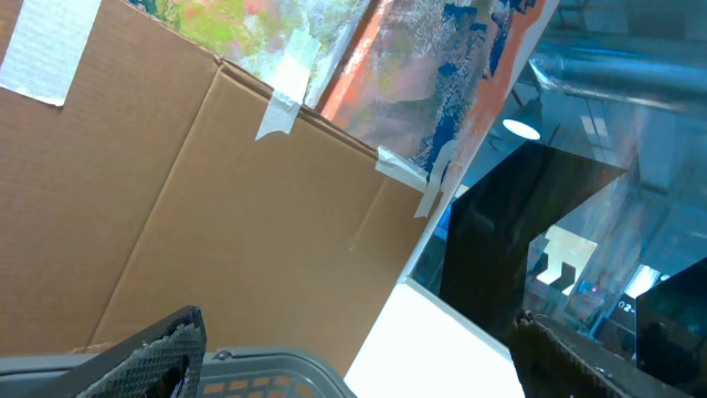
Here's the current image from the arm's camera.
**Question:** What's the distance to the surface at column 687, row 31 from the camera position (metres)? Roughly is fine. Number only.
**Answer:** 0.68

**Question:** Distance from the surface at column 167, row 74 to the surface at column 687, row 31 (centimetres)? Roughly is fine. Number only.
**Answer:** 91

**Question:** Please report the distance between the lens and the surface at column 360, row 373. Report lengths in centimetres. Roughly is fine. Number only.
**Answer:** 90

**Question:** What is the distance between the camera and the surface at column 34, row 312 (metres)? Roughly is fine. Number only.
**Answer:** 0.41

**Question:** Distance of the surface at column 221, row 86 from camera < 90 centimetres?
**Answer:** yes

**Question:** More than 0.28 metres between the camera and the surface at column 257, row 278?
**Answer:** yes

